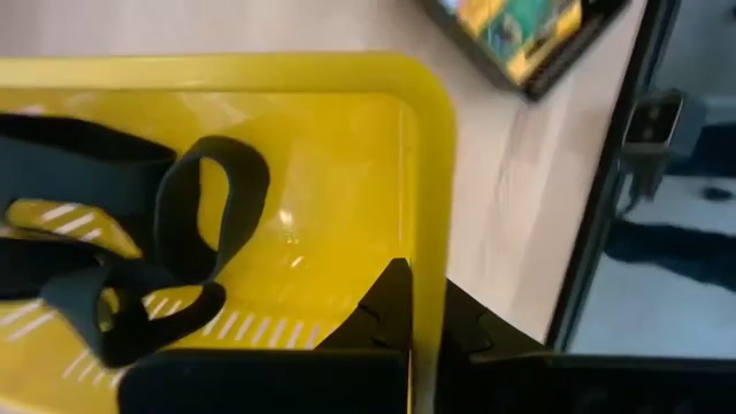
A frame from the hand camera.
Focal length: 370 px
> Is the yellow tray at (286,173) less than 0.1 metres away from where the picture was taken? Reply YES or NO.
NO
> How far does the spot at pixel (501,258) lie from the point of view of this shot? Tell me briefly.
Looks like 0.367 metres.
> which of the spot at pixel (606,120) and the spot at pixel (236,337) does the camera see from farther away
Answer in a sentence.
The spot at pixel (606,120) is the more distant one.
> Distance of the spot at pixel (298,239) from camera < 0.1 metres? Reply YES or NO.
NO
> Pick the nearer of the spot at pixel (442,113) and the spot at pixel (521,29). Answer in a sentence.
Pretty sure it's the spot at pixel (442,113).
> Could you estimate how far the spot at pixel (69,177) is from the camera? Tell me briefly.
0.160 metres from the camera.
